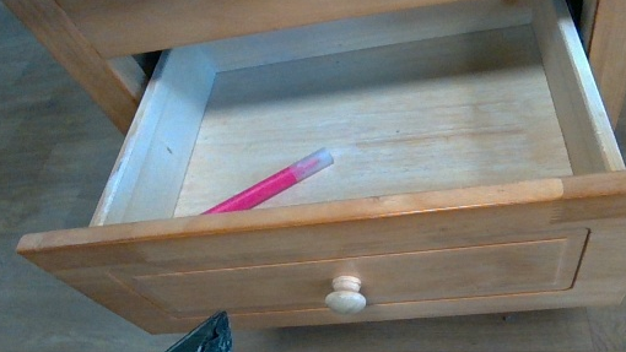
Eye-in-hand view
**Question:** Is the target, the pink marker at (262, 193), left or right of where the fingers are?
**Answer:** Left

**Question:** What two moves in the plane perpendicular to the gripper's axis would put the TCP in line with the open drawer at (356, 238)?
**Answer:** 2.2 centimetres to the left and 7.6 centimetres down

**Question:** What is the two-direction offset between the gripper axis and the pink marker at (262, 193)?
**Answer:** 10.8 centimetres to the left and 11.8 centimetres down

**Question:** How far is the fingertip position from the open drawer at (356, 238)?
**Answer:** 16.9 centimetres

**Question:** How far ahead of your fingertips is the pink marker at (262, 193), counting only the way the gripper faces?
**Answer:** 28.4 centimetres

